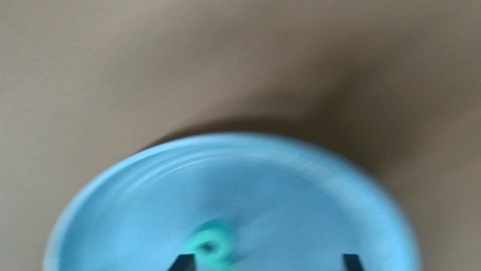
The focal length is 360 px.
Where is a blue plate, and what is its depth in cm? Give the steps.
Position in the image: (297, 207)
Edge pixels: (49, 242), (415, 242)
Apparent size = 415 - 49 = 366 px
True size ~ 19.9 cm
Distance from the camera = focal length * true size / apparent size = 360 * 19.9 / 366 = 19.6 cm
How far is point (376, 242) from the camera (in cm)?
19.0
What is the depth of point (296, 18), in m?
0.162
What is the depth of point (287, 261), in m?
0.206
